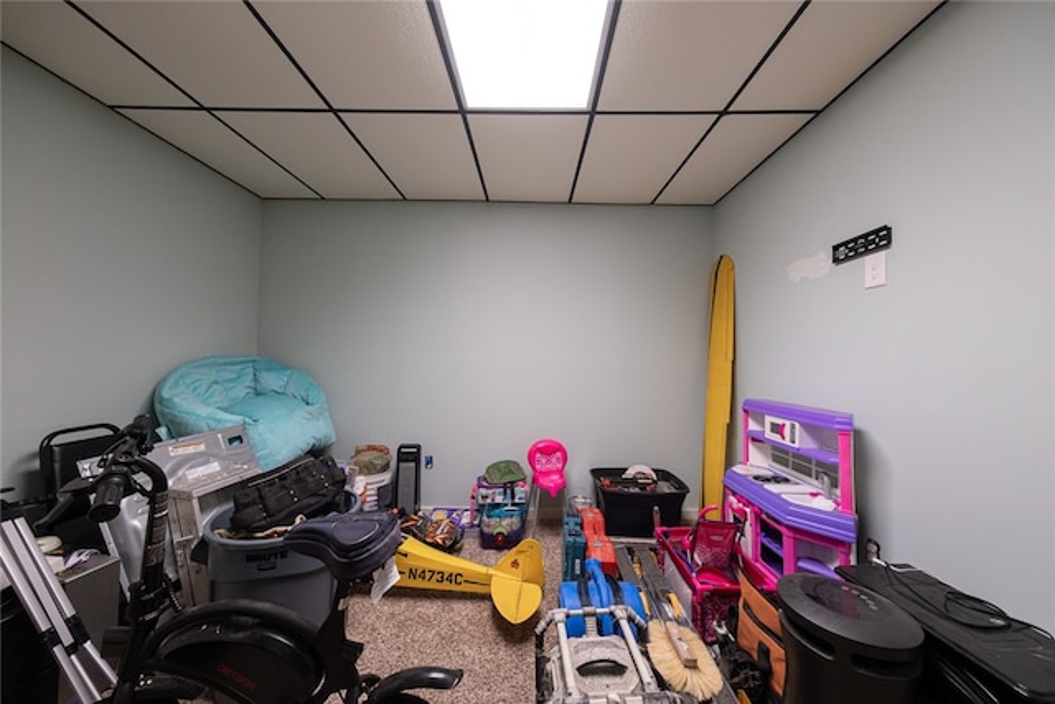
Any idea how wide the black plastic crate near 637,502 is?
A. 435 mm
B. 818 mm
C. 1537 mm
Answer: A
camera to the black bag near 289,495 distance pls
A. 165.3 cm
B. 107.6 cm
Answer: A
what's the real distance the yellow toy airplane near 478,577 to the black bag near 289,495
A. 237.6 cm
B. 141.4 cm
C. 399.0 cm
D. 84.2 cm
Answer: D
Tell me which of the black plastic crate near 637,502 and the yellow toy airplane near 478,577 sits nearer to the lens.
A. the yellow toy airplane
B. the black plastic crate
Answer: A
